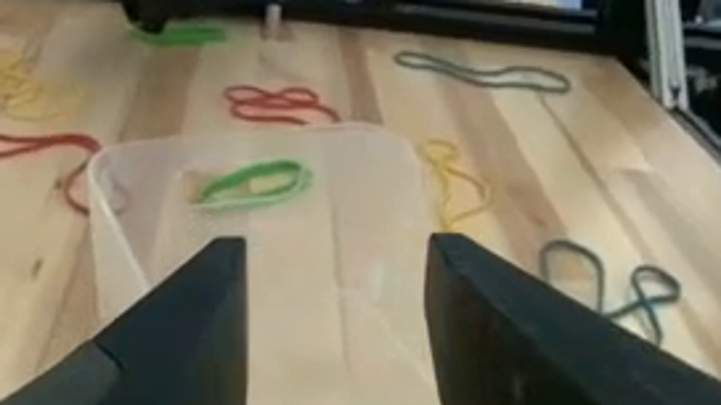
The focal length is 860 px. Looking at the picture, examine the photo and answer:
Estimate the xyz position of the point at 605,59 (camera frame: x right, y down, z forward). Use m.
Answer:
(0.219, -0.130, 0.792)

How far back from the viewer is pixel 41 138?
1.591 ft

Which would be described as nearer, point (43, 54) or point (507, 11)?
point (43, 54)

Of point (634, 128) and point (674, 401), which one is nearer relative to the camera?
point (674, 401)

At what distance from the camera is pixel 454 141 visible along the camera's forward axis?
1.893 ft

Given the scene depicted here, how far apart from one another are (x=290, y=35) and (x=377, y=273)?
0.347 m

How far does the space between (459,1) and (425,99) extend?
0.712ft

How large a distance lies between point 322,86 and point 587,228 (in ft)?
0.725

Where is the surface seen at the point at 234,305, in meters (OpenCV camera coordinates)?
(-0.013, 0.011, 0.090)

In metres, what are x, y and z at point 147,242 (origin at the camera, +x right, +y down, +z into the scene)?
(-0.105, 0.019, 0.415)

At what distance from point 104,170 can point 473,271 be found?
1.322 ft

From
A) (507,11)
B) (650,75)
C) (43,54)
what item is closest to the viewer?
(43,54)

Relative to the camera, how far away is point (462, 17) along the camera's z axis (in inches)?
30.92

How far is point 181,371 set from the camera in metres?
0.069

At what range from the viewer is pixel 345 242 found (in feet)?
1.465

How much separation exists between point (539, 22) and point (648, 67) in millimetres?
104

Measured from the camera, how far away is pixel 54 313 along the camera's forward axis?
356 millimetres

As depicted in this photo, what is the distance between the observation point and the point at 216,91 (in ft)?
1.933

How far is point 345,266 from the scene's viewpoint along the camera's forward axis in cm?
42.7

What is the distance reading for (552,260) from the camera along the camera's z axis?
464 mm

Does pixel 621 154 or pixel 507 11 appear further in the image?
pixel 507 11

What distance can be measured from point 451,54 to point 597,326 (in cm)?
67.6

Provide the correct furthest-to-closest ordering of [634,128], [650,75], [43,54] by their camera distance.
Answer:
1. [650,75]
2. [634,128]
3. [43,54]
